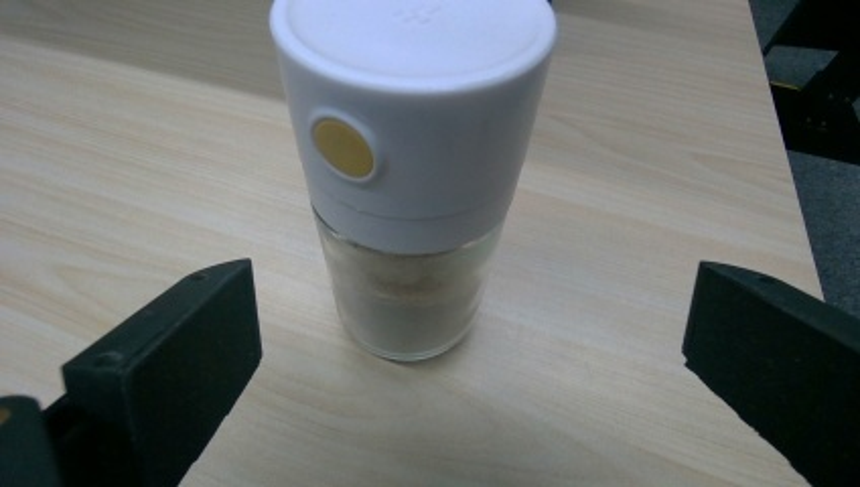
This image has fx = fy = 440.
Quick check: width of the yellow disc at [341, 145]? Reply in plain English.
The width of the yellow disc at [341, 145] is 17 millimeters.
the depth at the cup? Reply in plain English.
The distance between the lens and the cup is 94 millimeters.
